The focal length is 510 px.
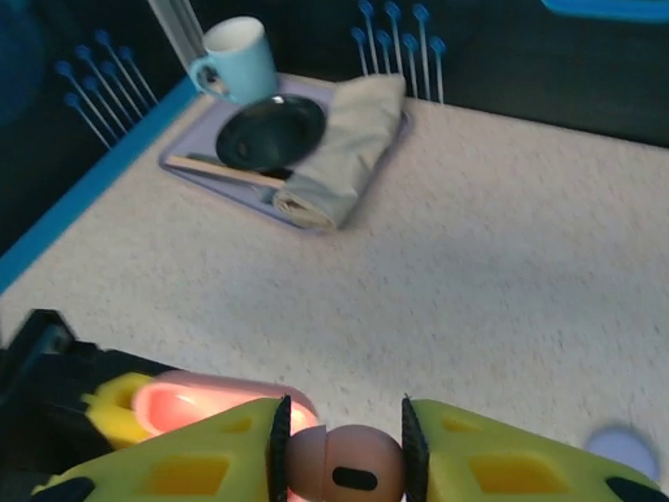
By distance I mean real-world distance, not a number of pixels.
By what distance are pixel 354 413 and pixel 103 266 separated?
1.210 feet

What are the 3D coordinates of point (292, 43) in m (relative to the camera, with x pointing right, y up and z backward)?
(-0.061, 0.301, -0.730)

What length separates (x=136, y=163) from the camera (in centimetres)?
73.6

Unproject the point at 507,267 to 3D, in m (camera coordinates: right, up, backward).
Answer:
(0.171, -0.016, -0.501)

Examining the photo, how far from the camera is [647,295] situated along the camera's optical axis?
453mm

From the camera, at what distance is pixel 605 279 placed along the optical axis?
1.546 feet

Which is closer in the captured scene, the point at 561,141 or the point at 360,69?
the point at 561,141

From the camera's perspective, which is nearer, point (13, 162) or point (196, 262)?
point (196, 262)

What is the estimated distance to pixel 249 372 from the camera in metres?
0.498

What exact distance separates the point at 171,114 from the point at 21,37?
8.92 inches

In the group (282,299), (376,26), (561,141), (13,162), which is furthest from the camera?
(13,162)

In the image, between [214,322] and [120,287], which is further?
[120,287]

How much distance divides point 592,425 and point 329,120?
459 mm

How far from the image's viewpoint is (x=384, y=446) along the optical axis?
0.086m

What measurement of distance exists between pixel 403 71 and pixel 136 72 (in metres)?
0.418

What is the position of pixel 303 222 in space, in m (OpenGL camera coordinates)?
(-0.034, 0.031, -0.555)

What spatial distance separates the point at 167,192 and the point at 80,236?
126 mm

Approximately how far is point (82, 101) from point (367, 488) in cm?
78.1

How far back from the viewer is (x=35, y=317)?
0.198 metres

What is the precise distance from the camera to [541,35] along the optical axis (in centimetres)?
52.3

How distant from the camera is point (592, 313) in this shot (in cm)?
45.5

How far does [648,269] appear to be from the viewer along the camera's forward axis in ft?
1.530

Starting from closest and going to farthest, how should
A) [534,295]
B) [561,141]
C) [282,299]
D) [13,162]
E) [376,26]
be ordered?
[534,295] → [282,299] → [561,141] → [376,26] → [13,162]
